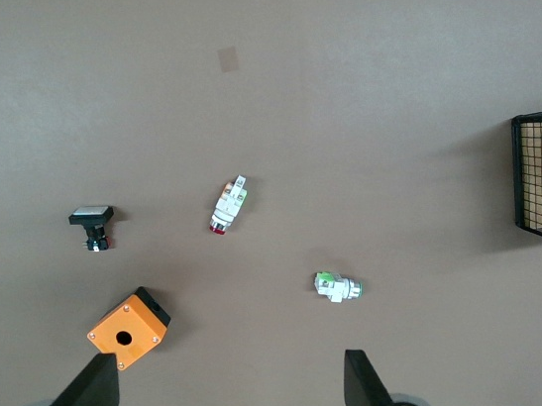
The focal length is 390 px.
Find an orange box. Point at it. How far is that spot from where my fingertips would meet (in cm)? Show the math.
Where the fingertips would meet: pixel (233, 360), depth ≈ 16.4 cm
Orange box: pixel (132, 329), depth ≈ 51.3 cm
Forward = object depth - fingertip depth = 51.3 - 16.4 = 34.9 cm
Right of the fingertips ≈ -15.8 cm
Down from the fingertips ≈ 9.1 cm
Distance = √(forward² + right² + down²) = √(34.9² + (-15.8)² + 9.1²) = 39.4 cm
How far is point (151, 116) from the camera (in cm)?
51.6
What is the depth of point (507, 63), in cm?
50.2
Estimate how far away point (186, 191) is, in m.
0.54
